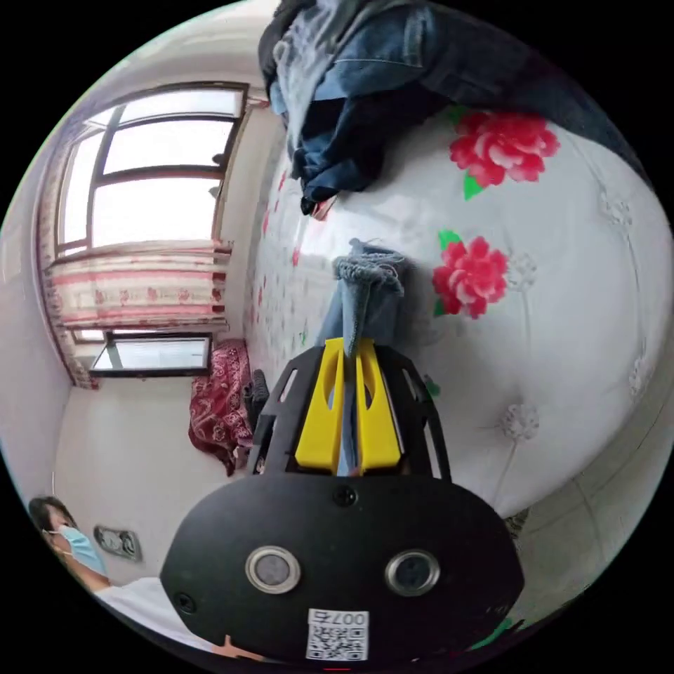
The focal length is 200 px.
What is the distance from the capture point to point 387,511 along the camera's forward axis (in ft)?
0.13

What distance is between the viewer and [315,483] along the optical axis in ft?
0.15

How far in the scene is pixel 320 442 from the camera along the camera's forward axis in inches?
2.54

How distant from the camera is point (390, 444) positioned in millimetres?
62

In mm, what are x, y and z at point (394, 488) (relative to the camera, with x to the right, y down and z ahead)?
(15, 39, 45)

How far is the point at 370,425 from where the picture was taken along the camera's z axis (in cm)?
6.9

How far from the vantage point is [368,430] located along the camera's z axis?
6.8cm

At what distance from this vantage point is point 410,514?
38 mm

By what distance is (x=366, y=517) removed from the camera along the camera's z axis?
38mm

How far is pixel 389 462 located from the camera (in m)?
0.06
